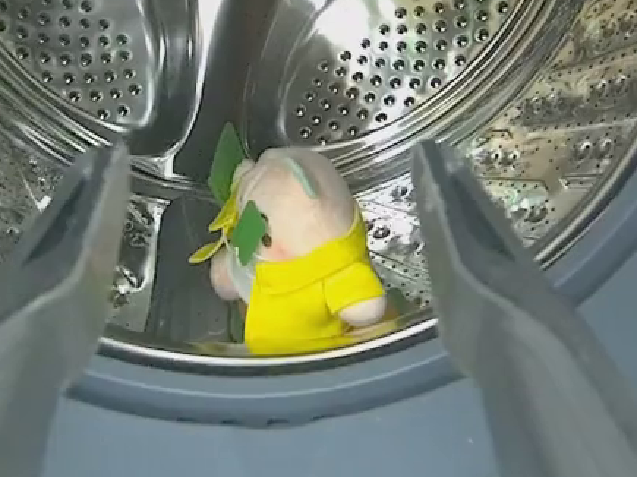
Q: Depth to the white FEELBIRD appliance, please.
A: not found
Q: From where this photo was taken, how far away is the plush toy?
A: 38.5cm
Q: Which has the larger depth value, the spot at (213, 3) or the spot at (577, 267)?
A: the spot at (213, 3)
